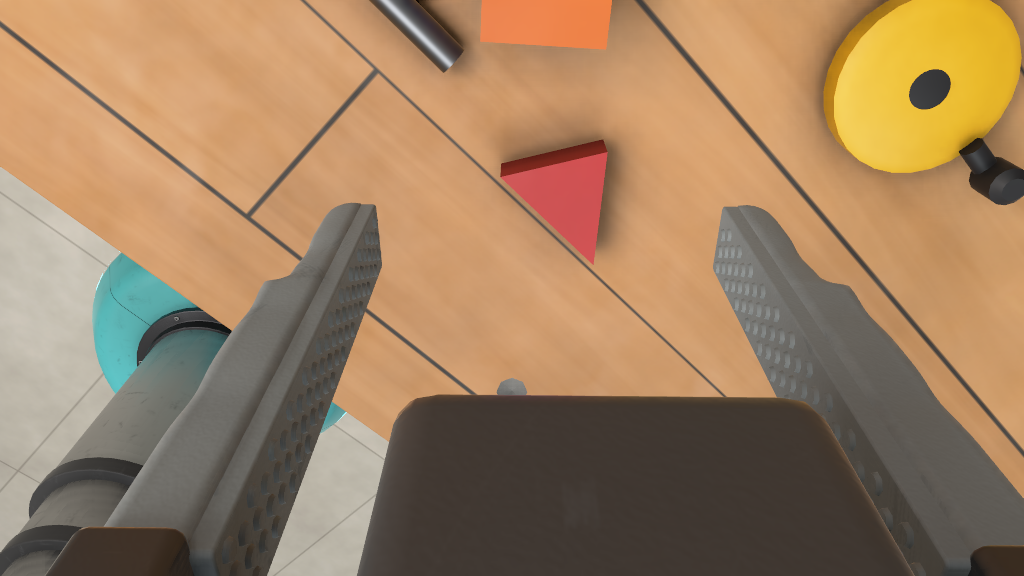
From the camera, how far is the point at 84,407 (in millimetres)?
1444

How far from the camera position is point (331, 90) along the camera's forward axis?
374mm

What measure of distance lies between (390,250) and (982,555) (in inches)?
14.59

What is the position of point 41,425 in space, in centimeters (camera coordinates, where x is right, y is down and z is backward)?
(-99.1, 29.0, -146.9)

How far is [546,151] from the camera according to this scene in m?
0.390

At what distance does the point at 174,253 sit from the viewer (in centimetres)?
42.4

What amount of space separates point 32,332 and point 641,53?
1.422m

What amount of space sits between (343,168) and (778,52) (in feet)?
0.796

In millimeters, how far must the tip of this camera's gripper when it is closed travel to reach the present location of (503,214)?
243

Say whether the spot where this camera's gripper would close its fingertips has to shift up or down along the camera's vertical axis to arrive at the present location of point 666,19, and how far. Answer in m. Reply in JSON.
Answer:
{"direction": "up", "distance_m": 0.124}

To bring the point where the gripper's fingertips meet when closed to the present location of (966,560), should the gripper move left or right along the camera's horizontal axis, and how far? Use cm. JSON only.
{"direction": "right", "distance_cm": 4.2}

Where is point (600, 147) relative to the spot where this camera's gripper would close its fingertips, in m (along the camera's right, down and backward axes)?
(0.039, -0.063, -0.208)

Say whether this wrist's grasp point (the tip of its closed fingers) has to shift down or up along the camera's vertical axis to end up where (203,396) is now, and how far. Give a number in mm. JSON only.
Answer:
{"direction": "down", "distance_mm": 28}

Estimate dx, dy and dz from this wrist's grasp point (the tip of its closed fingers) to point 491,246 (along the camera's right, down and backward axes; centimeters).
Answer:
(-2.1, -1.3, -25.1)

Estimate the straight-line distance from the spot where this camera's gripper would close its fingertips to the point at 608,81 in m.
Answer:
0.229

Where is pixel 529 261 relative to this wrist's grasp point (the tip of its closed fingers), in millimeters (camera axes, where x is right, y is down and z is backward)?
(2, -4, -256)

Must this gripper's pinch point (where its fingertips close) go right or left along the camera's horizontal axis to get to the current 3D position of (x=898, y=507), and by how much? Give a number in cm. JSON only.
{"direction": "right", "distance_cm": 3.9}

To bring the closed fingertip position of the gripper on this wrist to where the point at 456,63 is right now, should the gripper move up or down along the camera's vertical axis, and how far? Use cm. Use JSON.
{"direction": "up", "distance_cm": 10.6}

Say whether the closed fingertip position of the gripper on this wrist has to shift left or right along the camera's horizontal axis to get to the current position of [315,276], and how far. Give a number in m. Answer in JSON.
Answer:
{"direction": "left", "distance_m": 0.046}

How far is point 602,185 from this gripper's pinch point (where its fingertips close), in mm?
216
